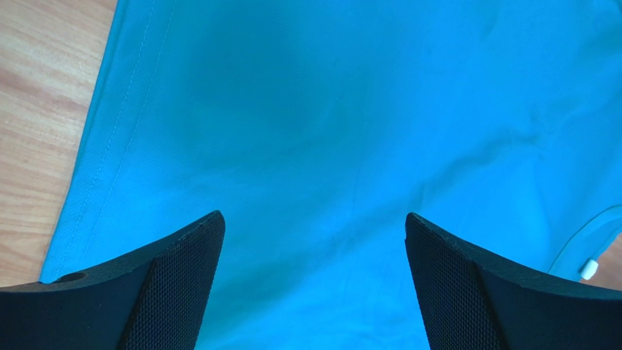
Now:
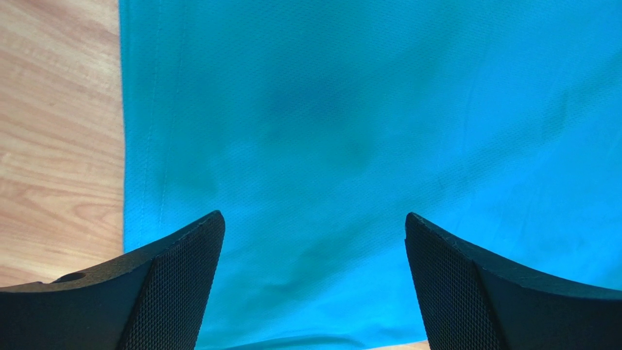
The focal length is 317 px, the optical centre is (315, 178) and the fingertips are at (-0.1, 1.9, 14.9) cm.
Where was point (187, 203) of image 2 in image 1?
[115, 236]
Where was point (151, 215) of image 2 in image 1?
[79, 244]
